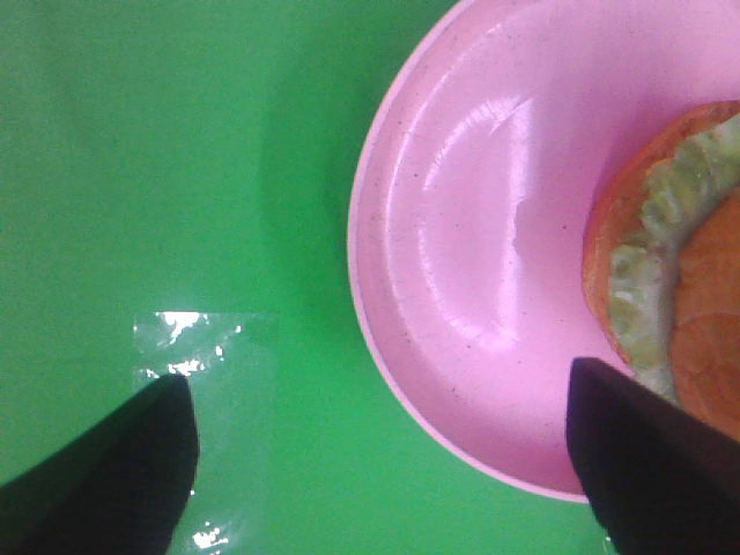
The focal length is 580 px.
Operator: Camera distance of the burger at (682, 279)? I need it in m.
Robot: 0.169 m.
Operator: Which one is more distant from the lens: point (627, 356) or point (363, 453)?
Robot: Point (363, 453).
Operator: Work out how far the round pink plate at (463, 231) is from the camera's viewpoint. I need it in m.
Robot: 0.222 m.
